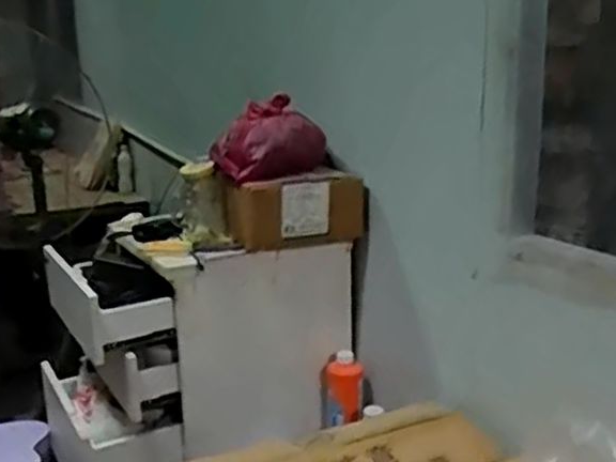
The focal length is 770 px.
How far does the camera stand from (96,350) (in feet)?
4.384

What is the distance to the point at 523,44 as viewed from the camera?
1071 millimetres

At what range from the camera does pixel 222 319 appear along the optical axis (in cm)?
143.9

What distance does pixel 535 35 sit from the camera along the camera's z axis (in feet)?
3.522

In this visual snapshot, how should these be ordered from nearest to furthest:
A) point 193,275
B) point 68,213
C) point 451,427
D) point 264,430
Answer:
point 451,427 < point 193,275 < point 264,430 < point 68,213

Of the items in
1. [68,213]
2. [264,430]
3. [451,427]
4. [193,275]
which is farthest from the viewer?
[68,213]

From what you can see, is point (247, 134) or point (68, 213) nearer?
point (247, 134)

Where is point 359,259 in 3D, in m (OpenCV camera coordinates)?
(0.102, 0.056, 1.504)

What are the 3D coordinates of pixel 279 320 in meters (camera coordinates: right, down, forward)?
(-0.055, 0.174, 1.490)

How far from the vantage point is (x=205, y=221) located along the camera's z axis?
4.787ft

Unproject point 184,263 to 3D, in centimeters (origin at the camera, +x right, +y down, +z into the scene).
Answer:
(-22.1, 5.8, 137.4)

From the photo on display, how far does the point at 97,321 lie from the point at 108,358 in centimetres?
7.0

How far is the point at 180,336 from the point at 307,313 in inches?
10.00

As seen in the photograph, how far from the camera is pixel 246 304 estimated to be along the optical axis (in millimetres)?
1445

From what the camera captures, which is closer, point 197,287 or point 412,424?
point 412,424

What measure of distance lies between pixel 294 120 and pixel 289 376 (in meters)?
0.514

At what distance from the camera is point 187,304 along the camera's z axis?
1393mm

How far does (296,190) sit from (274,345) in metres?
0.333

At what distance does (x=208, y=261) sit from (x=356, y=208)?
29.8 centimetres

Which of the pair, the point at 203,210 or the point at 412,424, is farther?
the point at 203,210

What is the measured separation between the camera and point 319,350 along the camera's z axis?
60.66 inches

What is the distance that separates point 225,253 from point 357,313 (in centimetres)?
32.6

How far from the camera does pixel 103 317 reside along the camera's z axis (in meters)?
1.335
